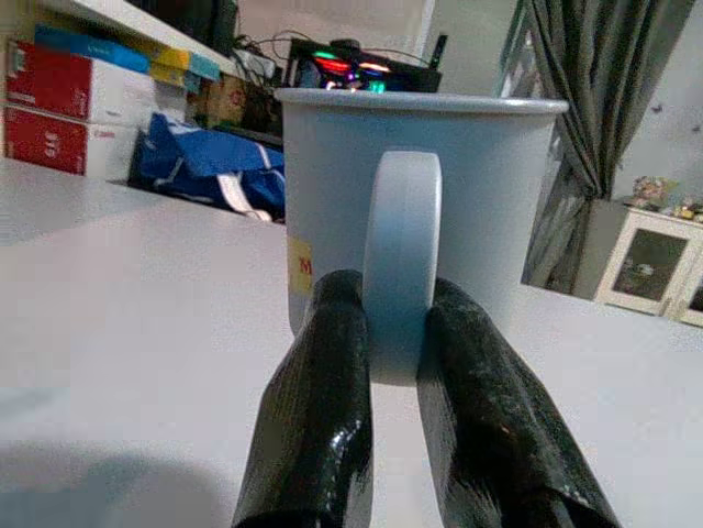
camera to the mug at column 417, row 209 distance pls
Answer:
8.3 cm
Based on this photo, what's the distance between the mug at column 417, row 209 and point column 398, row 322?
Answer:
2.1 cm
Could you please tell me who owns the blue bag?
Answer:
Sorry, the photo can't show that.
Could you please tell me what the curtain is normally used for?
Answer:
A curtain is normally used to cover a window, blocking light and giving privacy.
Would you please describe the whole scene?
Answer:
Two dark gripper fingers are at the handle of a pale mug on a white surface. Behind it are red and white boxes, a blue bag and some electronics with colourful lights. On the right, a grey curtain hangs near a white cabinet with small items on top.
